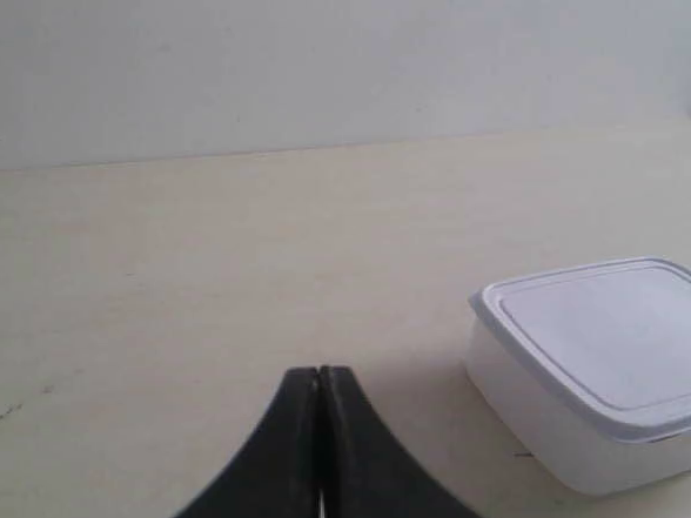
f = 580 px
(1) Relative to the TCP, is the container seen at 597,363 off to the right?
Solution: Yes
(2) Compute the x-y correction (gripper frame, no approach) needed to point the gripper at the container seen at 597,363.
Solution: Right: 15.9 cm, down: 10.1 cm
